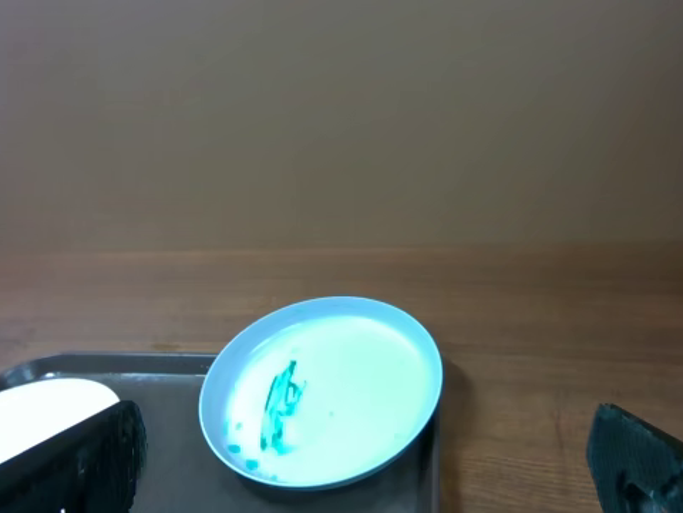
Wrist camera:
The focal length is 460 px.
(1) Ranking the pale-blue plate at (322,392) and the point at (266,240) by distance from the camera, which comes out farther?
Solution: point at (266,240)
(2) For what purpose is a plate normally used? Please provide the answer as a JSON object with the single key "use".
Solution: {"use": "holding or serving food"}
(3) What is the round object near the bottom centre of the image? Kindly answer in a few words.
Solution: A pale-blue plate with teal marks
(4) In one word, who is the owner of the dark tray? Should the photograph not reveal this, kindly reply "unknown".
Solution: Unknown
